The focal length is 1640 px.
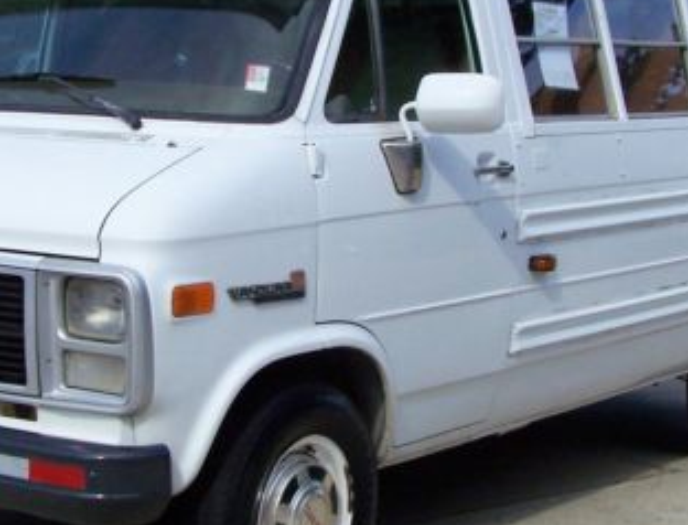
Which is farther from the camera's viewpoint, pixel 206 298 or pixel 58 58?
pixel 58 58

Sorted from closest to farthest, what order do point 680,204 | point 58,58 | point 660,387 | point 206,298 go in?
point 206,298
point 58,58
point 680,204
point 660,387

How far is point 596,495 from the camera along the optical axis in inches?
288

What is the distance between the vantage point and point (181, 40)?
527 cm

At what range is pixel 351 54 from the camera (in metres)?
5.34

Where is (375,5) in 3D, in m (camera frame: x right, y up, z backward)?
(0.11, 0.86, -5.46)

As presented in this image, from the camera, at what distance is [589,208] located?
6.43 m

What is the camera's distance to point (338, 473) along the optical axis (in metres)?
5.24

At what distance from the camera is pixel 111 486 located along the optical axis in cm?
447

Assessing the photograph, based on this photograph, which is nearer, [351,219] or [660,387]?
[351,219]

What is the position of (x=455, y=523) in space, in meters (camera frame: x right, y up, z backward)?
(0.45, -1.05, -6.71)

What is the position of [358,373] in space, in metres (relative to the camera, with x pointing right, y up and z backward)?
(0.05, -0.36, -5.41)

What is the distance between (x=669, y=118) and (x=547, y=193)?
1183 mm

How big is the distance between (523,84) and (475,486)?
2.04m

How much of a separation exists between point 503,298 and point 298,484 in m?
1.24

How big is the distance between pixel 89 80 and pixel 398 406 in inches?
58.8

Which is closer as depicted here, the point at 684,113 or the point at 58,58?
the point at 58,58

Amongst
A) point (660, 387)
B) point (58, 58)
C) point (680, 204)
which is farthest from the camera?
point (660, 387)

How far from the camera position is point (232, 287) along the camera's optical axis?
4.71 metres

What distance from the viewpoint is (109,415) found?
450 centimetres

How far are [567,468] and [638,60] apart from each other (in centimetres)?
197

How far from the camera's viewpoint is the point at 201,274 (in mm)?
4584

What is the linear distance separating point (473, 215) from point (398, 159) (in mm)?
505
